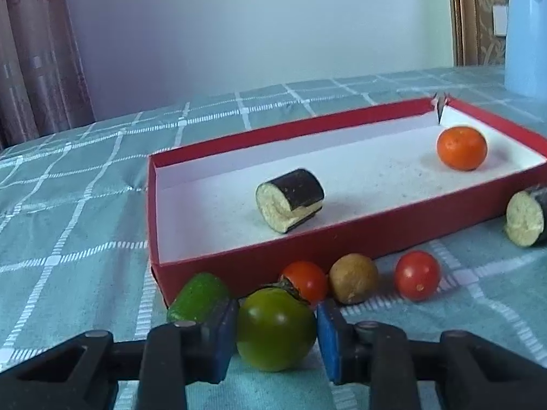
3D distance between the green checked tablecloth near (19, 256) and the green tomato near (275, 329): 26 centimetres
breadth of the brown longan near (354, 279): 3 centimetres
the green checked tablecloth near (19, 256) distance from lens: 29 centimetres
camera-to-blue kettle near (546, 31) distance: 48 centimetres
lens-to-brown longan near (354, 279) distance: 20 centimetres
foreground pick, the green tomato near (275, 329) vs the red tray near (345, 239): The green tomato
